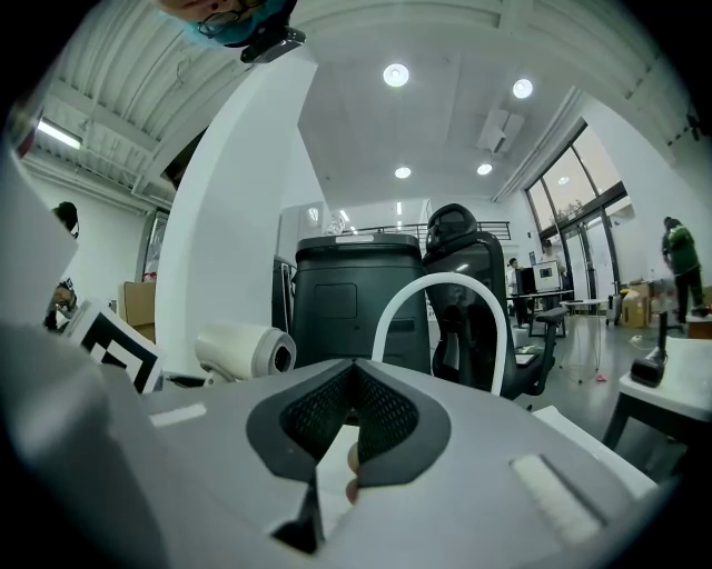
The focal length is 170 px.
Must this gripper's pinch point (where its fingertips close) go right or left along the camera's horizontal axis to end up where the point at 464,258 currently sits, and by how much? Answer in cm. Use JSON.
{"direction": "right", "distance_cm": 43.2}

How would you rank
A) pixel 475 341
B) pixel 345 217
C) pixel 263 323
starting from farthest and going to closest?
pixel 345 217, pixel 475 341, pixel 263 323

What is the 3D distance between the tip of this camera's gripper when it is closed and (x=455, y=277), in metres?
0.207

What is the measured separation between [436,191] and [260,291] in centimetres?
720.5

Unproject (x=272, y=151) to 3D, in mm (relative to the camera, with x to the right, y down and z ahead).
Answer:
(-277, -422, 441)

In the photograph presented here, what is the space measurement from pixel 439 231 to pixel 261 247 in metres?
0.718

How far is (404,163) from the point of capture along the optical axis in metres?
4.828

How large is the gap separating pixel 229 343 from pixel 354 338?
47.9cm

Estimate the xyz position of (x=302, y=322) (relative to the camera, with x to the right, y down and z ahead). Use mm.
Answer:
(-216, 172, 642)

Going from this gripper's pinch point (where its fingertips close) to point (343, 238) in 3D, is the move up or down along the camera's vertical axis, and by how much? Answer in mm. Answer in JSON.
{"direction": "up", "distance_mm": 199}

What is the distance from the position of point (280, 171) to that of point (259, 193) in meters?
0.157

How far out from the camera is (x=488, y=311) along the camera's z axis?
0.535 m

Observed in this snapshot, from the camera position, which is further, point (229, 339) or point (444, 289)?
point (444, 289)

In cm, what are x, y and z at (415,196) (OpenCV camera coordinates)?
(236.0, -333.9, 611.6)

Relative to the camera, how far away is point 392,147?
14.109ft

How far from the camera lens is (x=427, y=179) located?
5.297 m

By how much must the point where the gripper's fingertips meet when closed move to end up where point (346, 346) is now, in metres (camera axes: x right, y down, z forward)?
(-0.029, 0.190, 0.484)

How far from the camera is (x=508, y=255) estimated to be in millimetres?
5003

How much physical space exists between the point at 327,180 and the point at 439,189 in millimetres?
4270

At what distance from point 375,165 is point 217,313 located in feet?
20.132

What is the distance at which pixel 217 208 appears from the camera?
28.8 centimetres

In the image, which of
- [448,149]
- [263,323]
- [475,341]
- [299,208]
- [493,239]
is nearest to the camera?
[263,323]

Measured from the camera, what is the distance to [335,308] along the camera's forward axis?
0.616 metres

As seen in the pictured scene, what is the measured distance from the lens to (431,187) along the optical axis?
560.3cm

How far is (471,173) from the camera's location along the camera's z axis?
15.424ft

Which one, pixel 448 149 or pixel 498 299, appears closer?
pixel 498 299

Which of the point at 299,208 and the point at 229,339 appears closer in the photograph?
the point at 229,339
